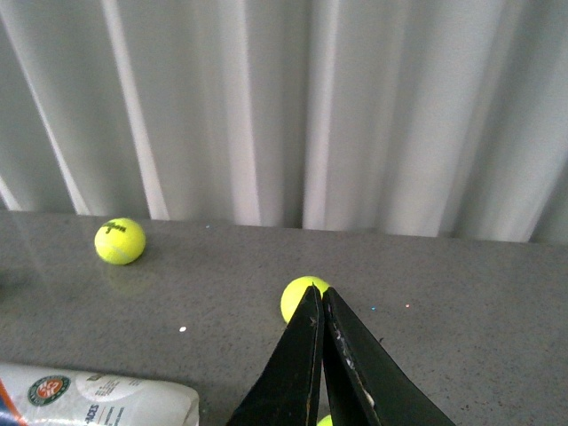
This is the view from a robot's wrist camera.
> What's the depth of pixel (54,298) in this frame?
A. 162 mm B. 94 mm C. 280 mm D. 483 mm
D
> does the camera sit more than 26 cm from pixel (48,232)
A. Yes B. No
A
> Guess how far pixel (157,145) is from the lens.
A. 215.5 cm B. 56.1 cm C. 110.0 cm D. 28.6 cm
B
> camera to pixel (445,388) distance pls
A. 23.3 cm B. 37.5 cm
B
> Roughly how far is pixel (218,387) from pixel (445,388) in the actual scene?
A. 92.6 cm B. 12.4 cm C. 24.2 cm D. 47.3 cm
C
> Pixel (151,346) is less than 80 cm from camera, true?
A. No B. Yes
B
